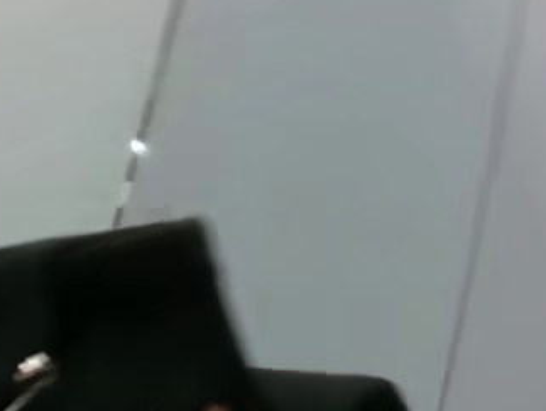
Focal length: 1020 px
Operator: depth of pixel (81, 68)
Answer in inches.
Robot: Roughly 33.7 in.
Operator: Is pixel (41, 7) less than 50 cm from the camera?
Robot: Nope.
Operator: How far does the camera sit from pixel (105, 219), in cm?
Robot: Roughly 86.0 cm.
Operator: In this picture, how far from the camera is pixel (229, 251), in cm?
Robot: Roughly 76.8 cm.
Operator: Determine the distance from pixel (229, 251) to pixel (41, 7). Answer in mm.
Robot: Roughly 260 mm.
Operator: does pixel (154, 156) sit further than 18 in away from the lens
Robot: Yep.
